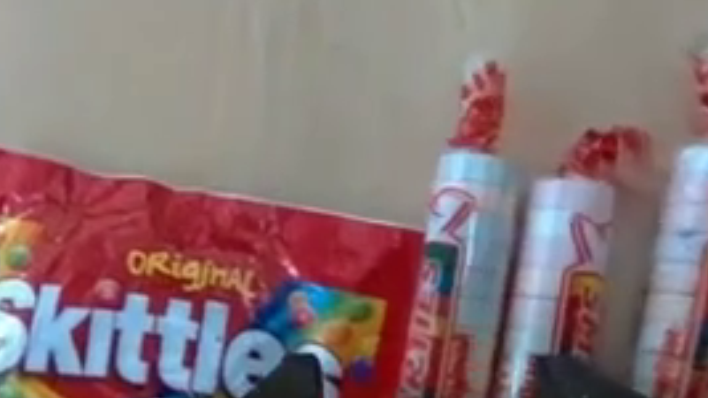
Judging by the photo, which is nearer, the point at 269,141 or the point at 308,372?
the point at 308,372

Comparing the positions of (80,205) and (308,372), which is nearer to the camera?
(308,372)

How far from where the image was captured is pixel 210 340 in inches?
4.89

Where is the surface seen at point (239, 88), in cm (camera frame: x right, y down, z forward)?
(-1.8, -1.8, 13.9)

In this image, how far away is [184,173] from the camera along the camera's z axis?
138 mm

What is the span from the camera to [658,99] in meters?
0.127

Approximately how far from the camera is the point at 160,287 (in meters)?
0.127

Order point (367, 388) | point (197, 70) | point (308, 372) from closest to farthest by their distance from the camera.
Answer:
point (308, 372) → point (367, 388) → point (197, 70)

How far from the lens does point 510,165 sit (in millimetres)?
121

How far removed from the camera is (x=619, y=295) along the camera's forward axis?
0.121 metres

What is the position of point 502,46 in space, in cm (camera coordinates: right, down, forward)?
(2.3, -2.3, 13.3)

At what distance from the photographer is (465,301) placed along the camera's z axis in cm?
11.5

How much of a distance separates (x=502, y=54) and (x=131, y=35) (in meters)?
0.061

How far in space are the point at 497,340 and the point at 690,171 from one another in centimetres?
3.5

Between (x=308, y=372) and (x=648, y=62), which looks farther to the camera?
(x=648, y=62)

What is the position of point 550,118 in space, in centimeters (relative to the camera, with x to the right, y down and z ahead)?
(2.9, -1.2, 12.9)

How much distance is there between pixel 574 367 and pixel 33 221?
0.084m

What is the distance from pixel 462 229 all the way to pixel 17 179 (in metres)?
0.071

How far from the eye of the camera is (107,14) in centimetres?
14.7

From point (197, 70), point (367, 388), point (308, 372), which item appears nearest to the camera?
point (308, 372)

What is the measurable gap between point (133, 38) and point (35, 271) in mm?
42

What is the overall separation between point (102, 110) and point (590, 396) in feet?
0.302

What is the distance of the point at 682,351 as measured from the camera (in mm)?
110
